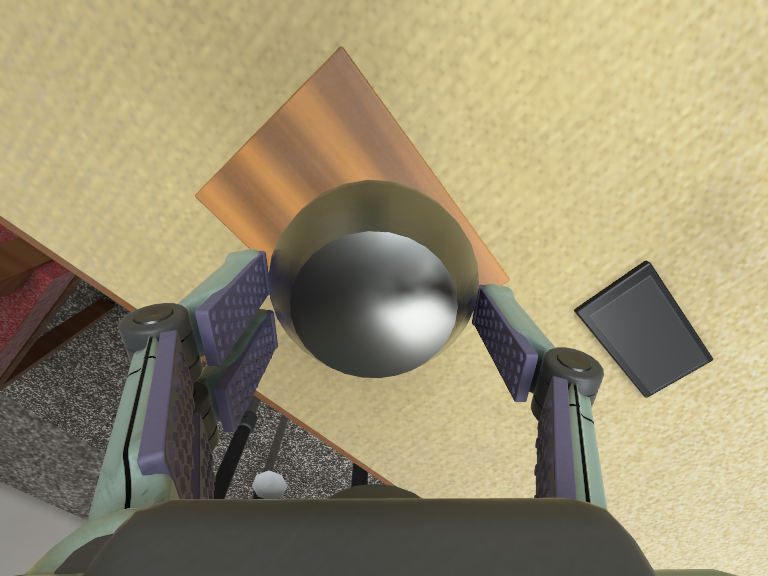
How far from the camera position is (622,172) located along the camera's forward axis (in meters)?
0.24

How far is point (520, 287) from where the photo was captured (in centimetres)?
27.8

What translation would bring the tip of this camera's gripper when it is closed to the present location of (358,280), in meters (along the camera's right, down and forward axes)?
(-0.005, -0.014, -0.017)

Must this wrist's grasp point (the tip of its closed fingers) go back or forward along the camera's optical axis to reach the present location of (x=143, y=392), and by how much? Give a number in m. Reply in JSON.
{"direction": "back", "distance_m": 0.069}

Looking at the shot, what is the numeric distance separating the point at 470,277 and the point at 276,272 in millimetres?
73

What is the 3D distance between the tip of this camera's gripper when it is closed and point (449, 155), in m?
0.15

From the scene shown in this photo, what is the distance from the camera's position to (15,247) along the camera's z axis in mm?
500

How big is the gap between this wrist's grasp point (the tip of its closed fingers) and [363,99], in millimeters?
156

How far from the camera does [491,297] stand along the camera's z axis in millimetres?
130

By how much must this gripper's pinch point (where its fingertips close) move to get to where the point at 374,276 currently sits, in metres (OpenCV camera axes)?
(0.001, -0.015, -0.017)

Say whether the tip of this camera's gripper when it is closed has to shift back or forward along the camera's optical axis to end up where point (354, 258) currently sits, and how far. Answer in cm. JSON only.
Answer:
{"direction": "back", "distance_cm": 1.9}

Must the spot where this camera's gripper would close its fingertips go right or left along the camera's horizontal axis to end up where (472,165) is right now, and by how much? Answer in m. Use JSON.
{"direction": "right", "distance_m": 0.064}

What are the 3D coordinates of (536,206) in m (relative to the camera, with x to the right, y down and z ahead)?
(0.110, -0.059, 0.250)

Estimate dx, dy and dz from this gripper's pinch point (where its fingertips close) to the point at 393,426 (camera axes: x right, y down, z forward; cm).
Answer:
(1.3, 12.6, 21.0)

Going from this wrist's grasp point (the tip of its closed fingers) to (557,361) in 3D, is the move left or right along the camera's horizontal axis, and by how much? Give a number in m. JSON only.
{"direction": "right", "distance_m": 0.051}

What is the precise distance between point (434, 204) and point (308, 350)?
7.1 centimetres

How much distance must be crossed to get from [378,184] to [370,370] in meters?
0.07

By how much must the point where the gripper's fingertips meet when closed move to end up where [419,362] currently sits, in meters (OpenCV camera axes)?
(0.017, 0.017, 0.002)

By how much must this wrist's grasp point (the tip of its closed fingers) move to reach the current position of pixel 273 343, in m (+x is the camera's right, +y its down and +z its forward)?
(-0.042, 0.011, 0.011)

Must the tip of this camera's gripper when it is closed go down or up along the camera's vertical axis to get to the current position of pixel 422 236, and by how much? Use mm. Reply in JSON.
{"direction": "up", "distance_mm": 29}
